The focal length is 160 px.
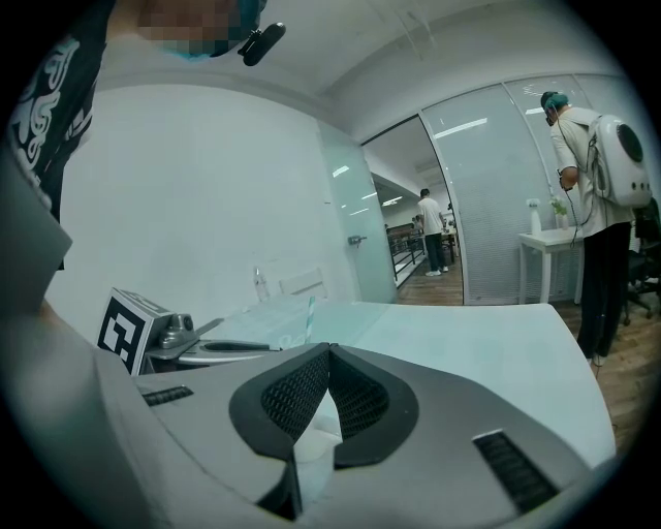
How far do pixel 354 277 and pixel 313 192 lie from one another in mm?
864

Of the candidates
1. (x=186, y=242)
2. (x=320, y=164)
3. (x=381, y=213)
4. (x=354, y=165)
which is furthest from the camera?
(x=381, y=213)

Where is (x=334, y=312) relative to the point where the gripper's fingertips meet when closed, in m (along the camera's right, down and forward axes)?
(0.018, 0.114, 0.422)

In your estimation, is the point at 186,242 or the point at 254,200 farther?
the point at 254,200

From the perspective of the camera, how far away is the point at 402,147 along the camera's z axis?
2.037 m

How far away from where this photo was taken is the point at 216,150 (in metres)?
0.725

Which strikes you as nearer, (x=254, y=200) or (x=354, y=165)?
(x=254, y=200)

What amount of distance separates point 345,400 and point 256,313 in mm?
712

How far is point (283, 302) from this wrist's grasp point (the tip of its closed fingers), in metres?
0.723

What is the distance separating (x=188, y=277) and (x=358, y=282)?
127.6 centimetres

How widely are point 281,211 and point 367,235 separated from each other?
0.927 meters

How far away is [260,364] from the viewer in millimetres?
77

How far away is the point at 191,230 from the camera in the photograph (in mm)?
649

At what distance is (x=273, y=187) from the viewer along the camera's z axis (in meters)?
1.001

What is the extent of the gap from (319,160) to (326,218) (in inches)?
23.64

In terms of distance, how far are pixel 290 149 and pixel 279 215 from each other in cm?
63.7

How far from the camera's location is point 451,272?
251.1 cm

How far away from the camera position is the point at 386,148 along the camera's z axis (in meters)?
2.027

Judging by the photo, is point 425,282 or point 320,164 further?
point 425,282

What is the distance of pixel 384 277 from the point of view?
1785mm

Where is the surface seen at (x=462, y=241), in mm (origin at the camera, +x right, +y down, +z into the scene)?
(1370, -243, 1342)

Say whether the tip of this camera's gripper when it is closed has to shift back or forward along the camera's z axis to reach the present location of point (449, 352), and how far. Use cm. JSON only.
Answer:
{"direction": "forward", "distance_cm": 11.6}

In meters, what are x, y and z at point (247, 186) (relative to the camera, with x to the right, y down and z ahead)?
(-0.538, -0.503, 0.874)

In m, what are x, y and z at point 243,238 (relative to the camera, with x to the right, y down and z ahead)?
(-0.519, -0.156, 0.846)

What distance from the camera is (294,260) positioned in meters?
1.077

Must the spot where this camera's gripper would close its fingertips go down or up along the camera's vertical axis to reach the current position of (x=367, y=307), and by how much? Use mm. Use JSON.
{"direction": "down", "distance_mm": 92}

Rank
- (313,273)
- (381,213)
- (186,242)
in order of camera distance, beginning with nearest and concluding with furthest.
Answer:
1. (186,242)
2. (313,273)
3. (381,213)
